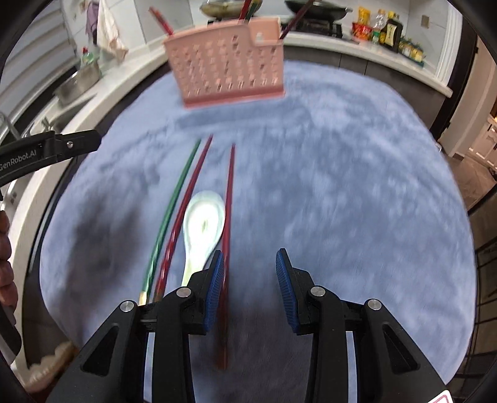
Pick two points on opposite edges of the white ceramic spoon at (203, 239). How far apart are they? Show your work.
Physical size ≈ 3.2 cm
Endpoints: (183, 237), (218, 241)
Size in pixels = √((218 − 183)² + (241 − 237)²) = 35 px
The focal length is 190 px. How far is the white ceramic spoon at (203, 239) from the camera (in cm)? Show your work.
Depth = focal length × physical size / size in pixels = 190 × 3.2 / 35 = 17.4 cm
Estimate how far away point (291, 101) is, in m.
0.28
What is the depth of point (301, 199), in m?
0.19
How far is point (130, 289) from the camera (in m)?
0.15
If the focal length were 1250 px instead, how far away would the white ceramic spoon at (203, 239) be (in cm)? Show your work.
Depth = focal length × physical size / size in pixels = 1250 × 3.2 / 35 = 114.3 cm
